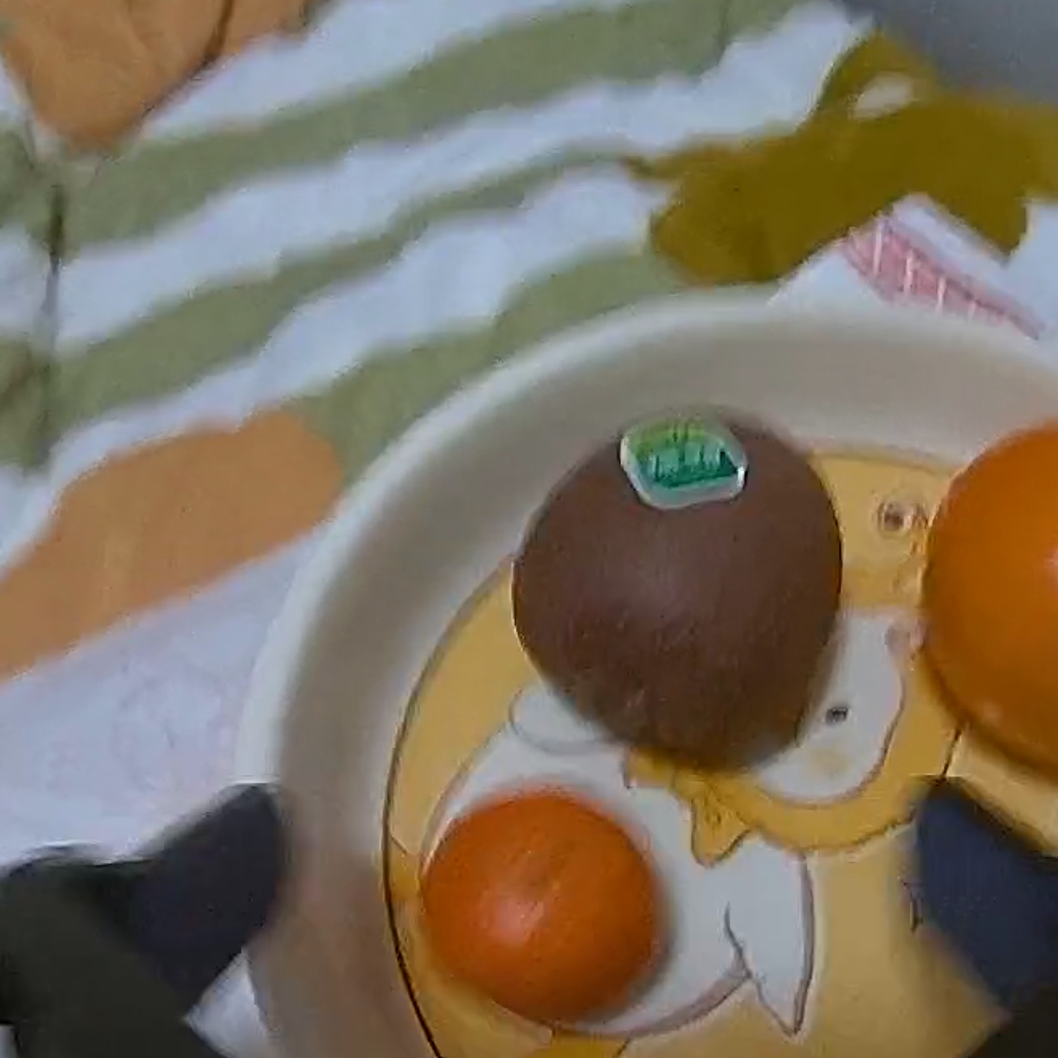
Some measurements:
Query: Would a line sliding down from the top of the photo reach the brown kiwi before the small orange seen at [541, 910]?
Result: Yes.
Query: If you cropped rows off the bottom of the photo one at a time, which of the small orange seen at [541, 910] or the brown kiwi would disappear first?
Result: The small orange.
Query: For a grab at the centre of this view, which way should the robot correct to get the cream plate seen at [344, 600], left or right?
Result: Left.
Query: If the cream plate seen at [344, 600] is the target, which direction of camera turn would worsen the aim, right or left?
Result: Right.
